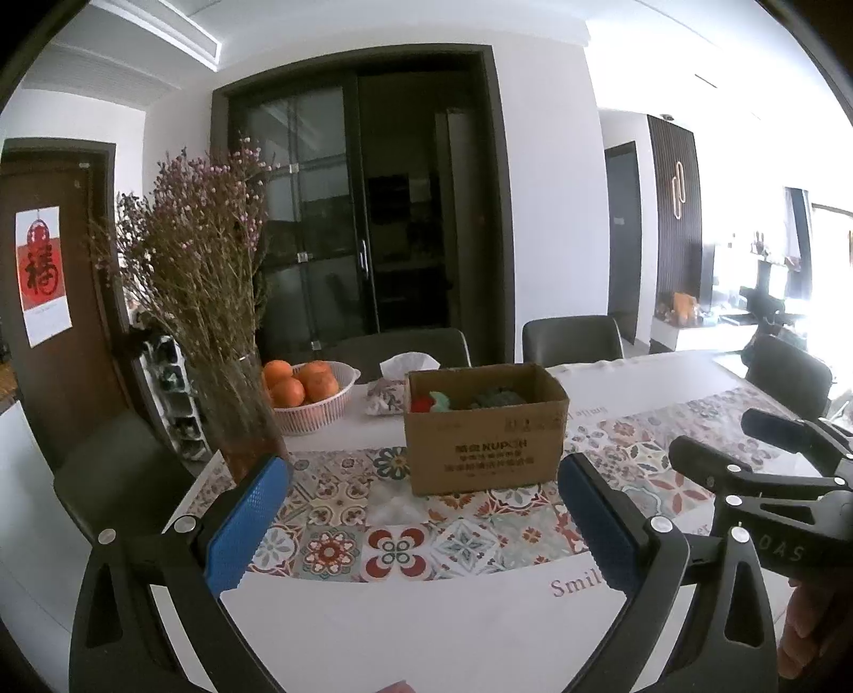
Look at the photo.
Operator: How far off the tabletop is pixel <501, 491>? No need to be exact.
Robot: 0 mm
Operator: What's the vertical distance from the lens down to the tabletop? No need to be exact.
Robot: 383 mm
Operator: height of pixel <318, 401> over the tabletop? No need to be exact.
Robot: 77 mm
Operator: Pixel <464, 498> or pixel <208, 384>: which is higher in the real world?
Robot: Pixel <208, 384>
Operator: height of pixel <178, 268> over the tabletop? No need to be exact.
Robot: 396 mm
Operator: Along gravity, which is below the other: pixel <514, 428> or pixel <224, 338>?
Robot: Pixel <514, 428>
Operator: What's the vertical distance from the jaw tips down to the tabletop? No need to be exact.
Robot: 301 mm
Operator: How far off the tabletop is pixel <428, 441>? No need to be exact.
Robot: 112 mm
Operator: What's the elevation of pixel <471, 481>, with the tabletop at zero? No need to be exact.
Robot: 29 mm
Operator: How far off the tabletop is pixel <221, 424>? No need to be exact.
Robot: 153 mm
